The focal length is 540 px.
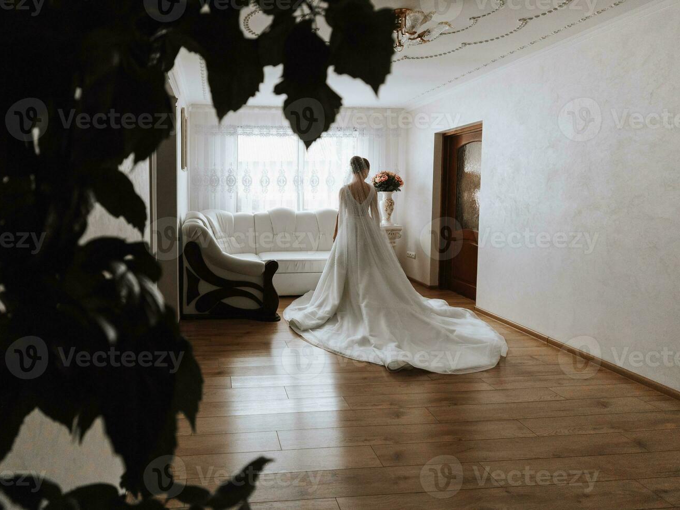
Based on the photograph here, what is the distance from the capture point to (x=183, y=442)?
8.30 feet

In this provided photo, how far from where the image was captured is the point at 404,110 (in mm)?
7892

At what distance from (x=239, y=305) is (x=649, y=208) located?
141 inches

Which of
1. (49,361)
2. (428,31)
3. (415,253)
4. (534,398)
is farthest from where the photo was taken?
(415,253)

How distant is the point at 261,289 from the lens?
5.26m

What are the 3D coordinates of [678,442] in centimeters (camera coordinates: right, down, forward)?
(166, 92, 265)

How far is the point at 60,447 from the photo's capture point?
127cm

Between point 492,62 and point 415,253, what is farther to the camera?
point 415,253

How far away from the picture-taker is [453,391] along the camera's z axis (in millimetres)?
3310

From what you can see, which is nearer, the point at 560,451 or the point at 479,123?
the point at 560,451

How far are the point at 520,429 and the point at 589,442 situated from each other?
1.07 ft

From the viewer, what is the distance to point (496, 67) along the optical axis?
5.16 m

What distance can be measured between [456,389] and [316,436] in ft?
3.59

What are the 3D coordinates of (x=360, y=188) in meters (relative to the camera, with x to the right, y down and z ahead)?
(0.19, -0.63, 5.04)

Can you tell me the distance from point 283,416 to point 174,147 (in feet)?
9.70

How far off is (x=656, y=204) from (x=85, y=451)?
3.42 meters

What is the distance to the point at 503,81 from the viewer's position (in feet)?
16.8

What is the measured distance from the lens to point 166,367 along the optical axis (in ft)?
1.41

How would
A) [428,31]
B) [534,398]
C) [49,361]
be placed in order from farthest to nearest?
[428,31] → [534,398] → [49,361]

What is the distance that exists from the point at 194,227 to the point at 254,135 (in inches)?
110

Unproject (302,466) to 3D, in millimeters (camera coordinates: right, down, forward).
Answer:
(-164, 925, 2355)

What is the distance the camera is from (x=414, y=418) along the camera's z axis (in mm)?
2883

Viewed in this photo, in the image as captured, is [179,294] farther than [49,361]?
Yes
